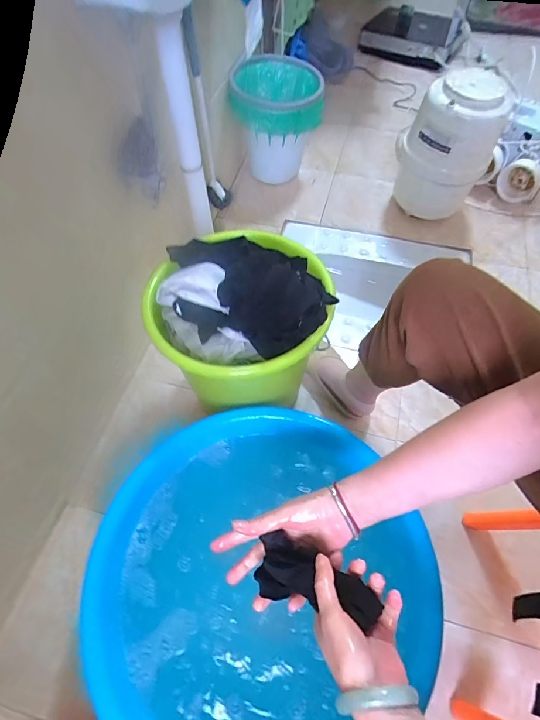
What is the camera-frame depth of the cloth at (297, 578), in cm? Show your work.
Edges: (263, 559), (381, 615)
True size across the view ≈ 13.8 cm
Size in pixels = √((381 - 263)² + (615 - 559)²) = 131 px
Focal length ≈ 380 px
Distance = focal length · true size / size in pixels = 380 · 13.8 / 131 = 40.0 cm
